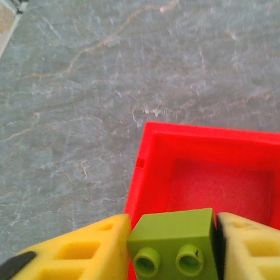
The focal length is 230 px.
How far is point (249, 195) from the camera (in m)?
0.220
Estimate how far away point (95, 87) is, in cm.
31.2
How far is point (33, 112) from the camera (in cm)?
32.3
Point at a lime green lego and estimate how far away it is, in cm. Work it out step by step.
Location: (172, 241)
Edge pixels: (128, 250), (214, 244)
Apparent span = √((214 - 128)² + (250 - 244)²) = 86 px
Physical span ≈ 3.1 cm
Depth = focal length · physical span / apparent span = 230 · 3.1 / 86 = 8.3 cm
